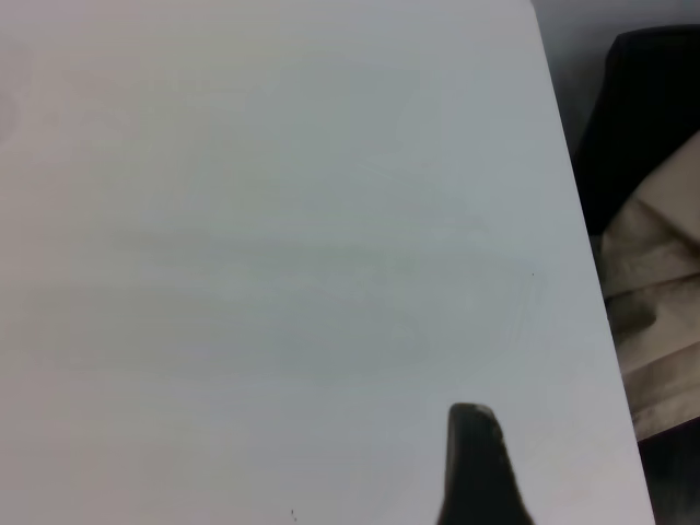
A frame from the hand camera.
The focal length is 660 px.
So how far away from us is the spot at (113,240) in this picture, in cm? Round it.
49 centimetres
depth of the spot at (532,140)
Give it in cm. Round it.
59 centimetres
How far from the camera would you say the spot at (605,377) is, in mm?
482 millimetres
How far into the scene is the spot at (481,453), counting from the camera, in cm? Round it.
10 centimetres
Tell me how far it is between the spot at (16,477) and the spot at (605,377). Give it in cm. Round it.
39 centimetres
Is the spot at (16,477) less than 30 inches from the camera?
Yes
